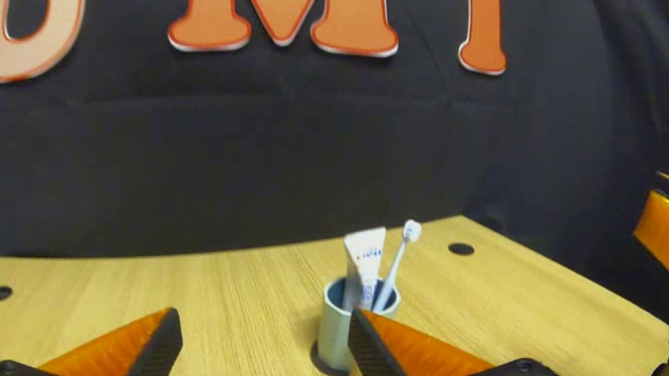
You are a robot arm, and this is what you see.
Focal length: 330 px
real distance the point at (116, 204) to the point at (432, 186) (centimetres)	62.0
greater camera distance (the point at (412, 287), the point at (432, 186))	point at (432, 186)
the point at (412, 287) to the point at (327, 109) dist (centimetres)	35.1
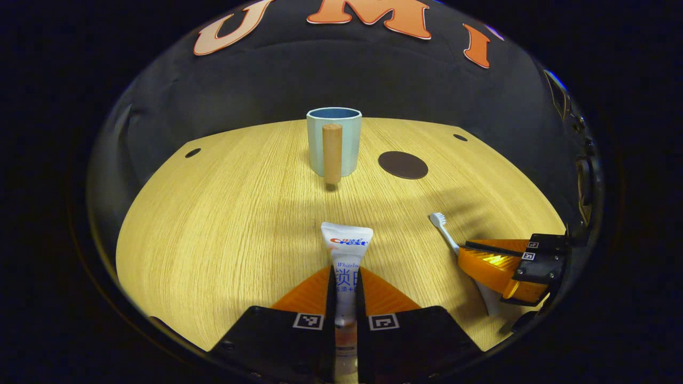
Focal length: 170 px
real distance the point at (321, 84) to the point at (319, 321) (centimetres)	54.7
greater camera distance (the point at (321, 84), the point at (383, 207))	point at (321, 84)
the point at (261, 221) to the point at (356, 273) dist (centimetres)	13.4
